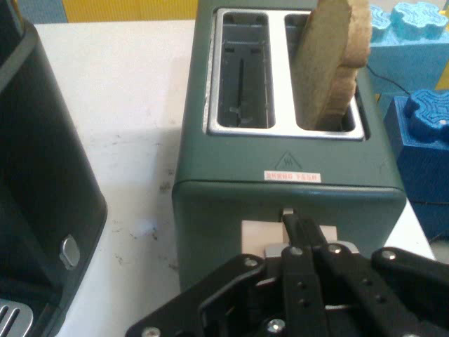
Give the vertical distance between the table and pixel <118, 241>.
Approx. 0.000 m
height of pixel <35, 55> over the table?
Approx. 0.178 m
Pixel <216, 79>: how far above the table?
Approx. 0.156 m
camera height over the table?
Approx. 0.331 m
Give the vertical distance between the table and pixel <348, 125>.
Approx. 0.151 m
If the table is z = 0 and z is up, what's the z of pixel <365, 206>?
Approx. 0.147 m
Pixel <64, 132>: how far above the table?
Approx. 0.117 m
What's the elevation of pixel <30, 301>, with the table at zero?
Approx. 0.022 m
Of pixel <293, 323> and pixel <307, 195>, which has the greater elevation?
Pixel <293, 323>
